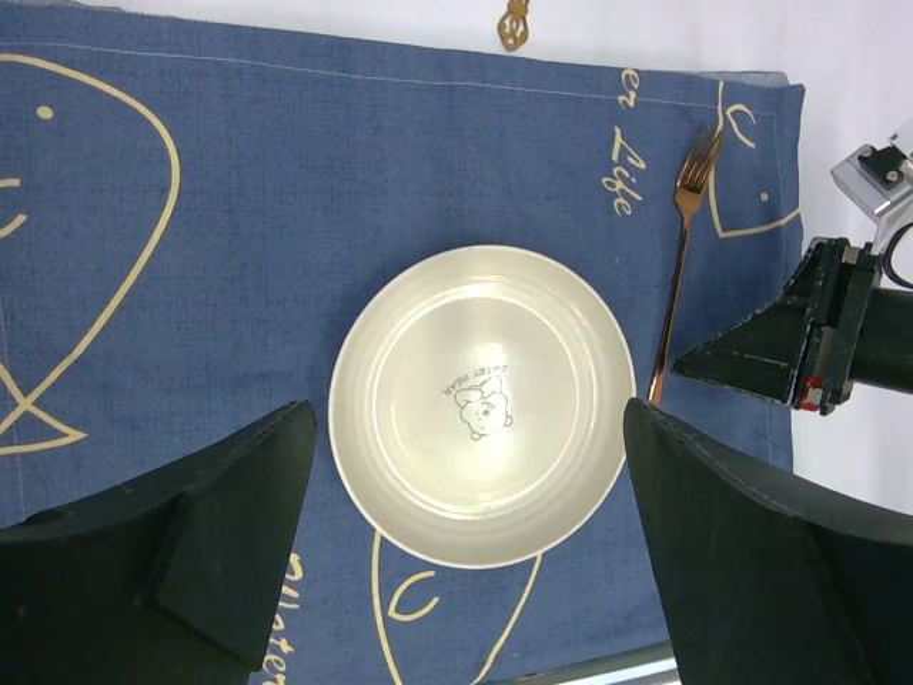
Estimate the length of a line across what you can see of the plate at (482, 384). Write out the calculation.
Physical size ≈ 19.7 cm
Edges: (455, 565), (504, 246)
Apparent size = √((504 - 455)² + (565 - 246)²) = 323 px
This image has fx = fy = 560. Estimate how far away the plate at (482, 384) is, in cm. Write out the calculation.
Depth = focal length · physical size / apparent size = 560 · 19.7 / 323 = 34.2 cm
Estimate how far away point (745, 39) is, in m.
0.410
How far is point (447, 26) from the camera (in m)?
0.345
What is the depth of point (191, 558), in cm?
8.5
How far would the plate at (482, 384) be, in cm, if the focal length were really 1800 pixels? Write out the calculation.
Depth = focal length · physical size / apparent size = 1800 · 19.7 / 323 = 109.8 cm
